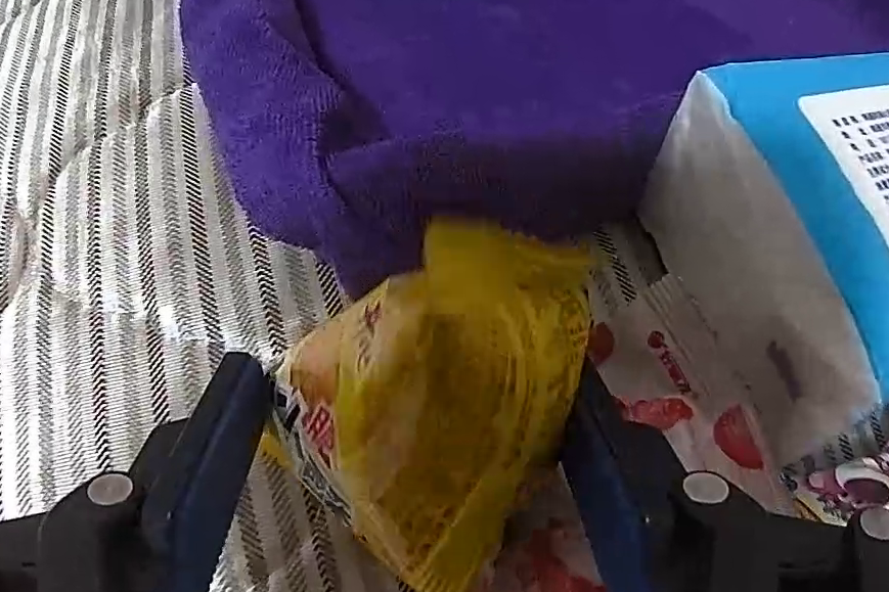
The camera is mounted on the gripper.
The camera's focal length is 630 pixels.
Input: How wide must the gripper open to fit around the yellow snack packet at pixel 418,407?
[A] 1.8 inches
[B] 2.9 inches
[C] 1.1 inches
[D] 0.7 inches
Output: A
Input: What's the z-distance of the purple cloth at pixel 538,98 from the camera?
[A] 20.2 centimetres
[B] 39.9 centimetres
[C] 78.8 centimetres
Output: A
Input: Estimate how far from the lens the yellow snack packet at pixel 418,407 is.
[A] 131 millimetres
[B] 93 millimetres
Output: B
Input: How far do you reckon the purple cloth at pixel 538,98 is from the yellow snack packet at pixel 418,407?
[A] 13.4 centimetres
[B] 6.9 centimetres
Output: A
